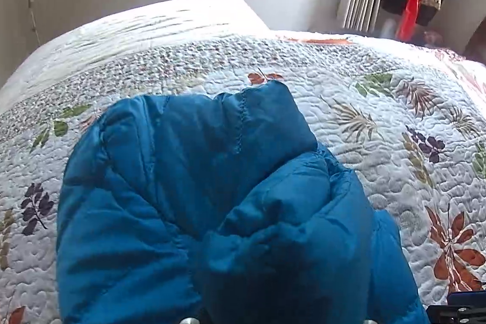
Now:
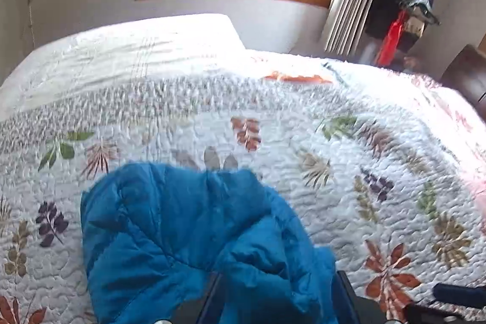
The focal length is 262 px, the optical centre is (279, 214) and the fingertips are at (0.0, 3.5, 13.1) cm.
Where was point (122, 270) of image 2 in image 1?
[93, 242]
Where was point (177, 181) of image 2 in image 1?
[181, 111]
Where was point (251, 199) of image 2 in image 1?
[285, 126]
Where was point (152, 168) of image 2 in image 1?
[147, 100]
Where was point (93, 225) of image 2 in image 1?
[68, 185]
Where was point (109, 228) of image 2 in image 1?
[84, 184]
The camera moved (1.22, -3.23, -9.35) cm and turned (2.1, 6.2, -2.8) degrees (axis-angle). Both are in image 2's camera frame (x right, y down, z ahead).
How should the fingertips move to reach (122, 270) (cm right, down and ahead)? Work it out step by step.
Match in image 1: (93, 242)
Lens distortion: too large to triangulate
Depth: about 20.2 cm
Right of the camera: about -14.3 cm
Down from the camera: about 5.1 cm
Offset = (right, down, depth) - fingertips = (-14.3, 5.1, 20.2) - (0.0, 3.5, 13.1) = (-14.3, 1.6, 7.1) cm
Would closing now pinch that exact spot? no
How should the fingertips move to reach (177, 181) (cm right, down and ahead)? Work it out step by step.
Match in image 1: (181, 111)
Lens distortion: too large to triangulate
Depth: about 24.5 cm
Right of the camera: about -10.1 cm
Down from the camera: about -3.3 cm
Offset = (right, down, depth) - fingertips = (-10.1, -3.3, 24.5) - (0.0, 3.5, 13.1) = (-10.1, -6.8, 11.4) cm
Would closing now pinch that exact spot? no
